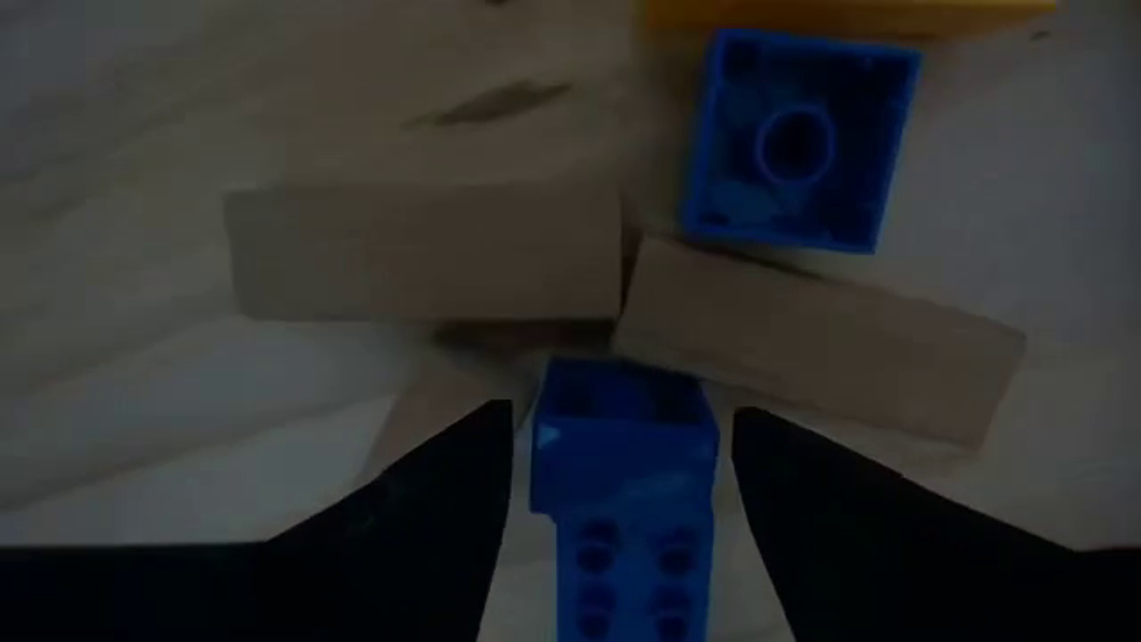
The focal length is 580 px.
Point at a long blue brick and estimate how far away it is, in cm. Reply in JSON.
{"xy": [623, 509], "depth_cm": 10.4}
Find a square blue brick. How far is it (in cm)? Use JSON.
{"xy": [797, 145], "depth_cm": 10.1}
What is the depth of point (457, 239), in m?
0.114
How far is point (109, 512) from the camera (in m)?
0.147
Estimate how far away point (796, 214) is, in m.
0.103
